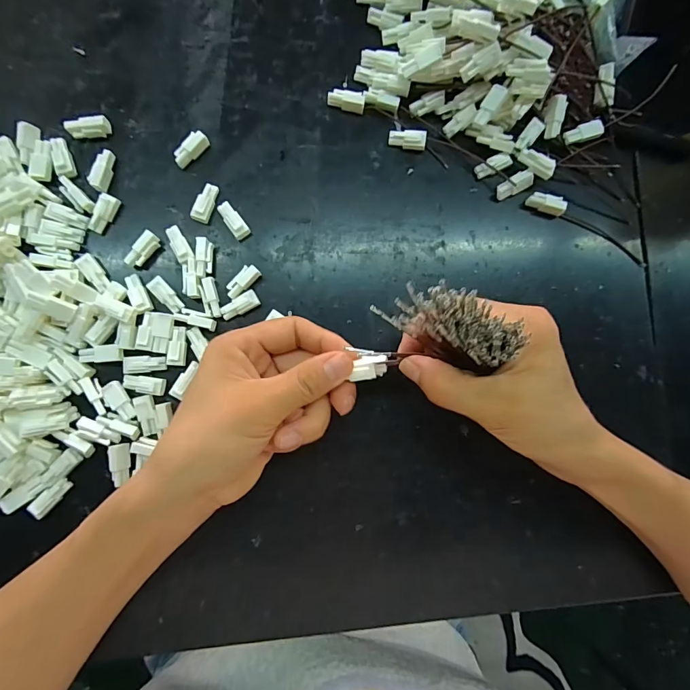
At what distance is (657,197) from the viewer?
286mm

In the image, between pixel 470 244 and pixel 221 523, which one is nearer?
pixel 221 523

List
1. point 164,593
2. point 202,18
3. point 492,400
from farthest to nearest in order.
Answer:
point 202,18 > point 164,593 > point 492,400

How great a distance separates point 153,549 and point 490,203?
11.65 inches

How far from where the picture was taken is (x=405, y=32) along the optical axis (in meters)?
0.266

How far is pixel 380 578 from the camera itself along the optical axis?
25.6 cm

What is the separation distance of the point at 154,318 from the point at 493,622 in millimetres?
555

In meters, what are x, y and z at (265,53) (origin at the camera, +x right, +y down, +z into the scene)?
(-0.055, -0.201, 0.276)

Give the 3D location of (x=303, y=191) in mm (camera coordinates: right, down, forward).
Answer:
(-28, -104, 270)

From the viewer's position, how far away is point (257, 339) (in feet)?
0.711

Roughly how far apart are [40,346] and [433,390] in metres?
0.236

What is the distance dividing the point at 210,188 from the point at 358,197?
0.323 feet

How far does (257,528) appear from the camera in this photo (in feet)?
0.833

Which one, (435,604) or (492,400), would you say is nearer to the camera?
(492,400)

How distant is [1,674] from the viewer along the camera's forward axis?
193mm

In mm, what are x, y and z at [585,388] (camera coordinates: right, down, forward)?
(168, 31, 278)

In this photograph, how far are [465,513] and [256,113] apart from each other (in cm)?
30.5

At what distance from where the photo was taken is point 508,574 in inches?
10.39

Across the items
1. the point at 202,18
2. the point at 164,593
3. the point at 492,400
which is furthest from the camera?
the point at 202,18

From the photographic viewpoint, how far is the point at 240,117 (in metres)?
0.273

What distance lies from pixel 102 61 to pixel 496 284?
1.012 feet

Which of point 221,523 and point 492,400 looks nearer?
point 492,400

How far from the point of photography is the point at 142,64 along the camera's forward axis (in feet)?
0.888
